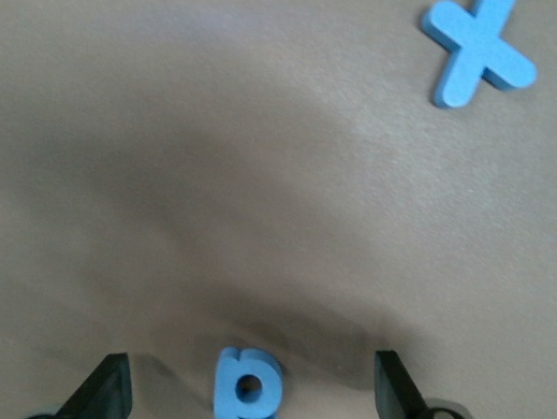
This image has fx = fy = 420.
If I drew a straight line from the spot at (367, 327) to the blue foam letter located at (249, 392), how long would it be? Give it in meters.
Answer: 0.05 m
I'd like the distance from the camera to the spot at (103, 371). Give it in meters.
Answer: 0.13 m
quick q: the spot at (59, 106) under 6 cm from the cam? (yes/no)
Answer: no
